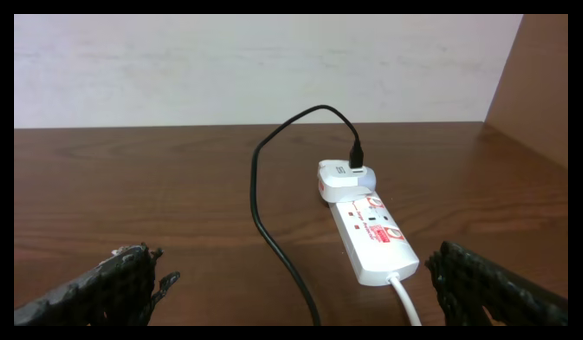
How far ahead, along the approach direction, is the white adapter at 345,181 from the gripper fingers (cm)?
Roughly 23.3 cm.

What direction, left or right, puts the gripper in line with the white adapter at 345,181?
Right.

